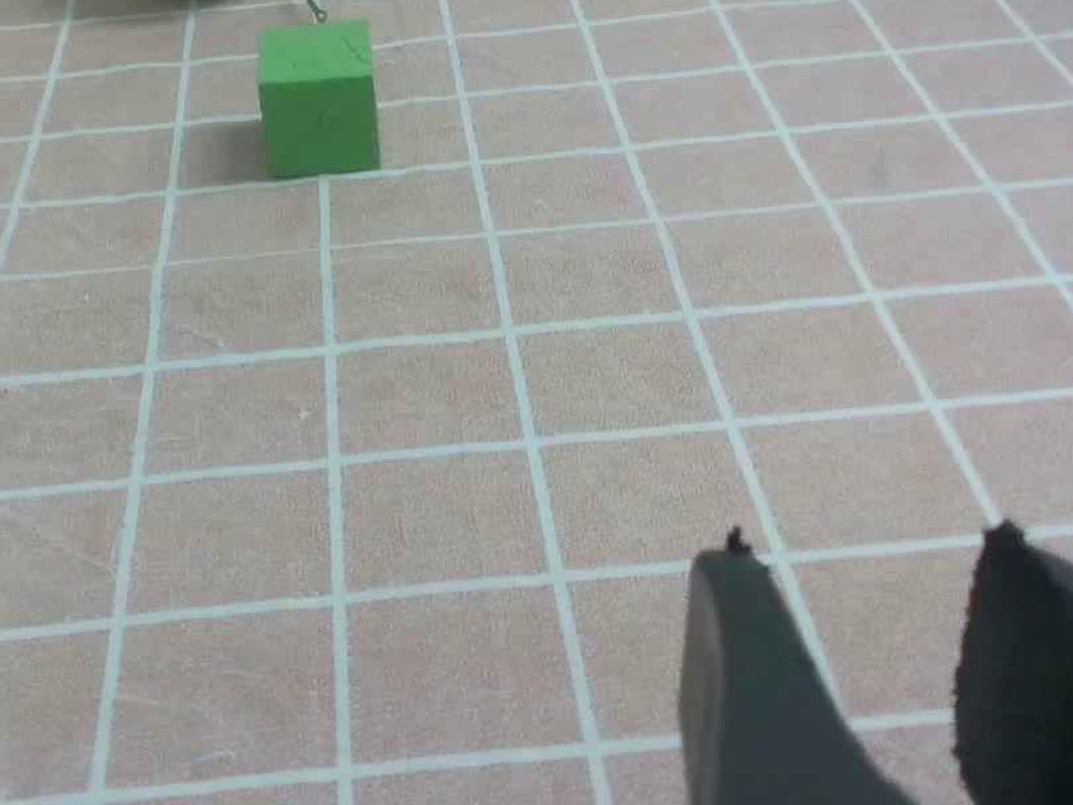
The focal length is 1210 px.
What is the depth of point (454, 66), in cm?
42.0
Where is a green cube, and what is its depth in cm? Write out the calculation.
Location: (316, 55)
Opposite edges: (310, 25), (324, 172)
Apparent size = sqrt((324 - 310)^2 + (172 - 25)^2) = 148 px
True size ≈ 4.7 cm
Distance = focal length * true size / apparent size = 1210 * 4.7 / 148 = 38.4 cm
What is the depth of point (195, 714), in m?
0.25
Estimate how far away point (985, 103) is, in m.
0.38
